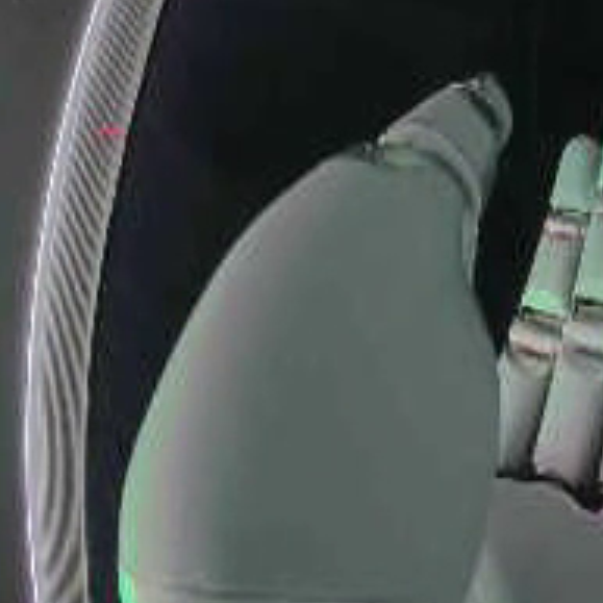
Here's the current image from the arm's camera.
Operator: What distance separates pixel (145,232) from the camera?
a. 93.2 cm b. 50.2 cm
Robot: a
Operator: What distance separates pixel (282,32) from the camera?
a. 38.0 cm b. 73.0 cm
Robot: b
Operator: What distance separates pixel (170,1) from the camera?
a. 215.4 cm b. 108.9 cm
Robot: b
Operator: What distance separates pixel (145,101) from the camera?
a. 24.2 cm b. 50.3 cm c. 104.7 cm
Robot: c
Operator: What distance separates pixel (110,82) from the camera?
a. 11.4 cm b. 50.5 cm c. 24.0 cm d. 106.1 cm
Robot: d
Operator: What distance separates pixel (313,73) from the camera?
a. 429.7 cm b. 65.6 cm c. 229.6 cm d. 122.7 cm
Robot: b
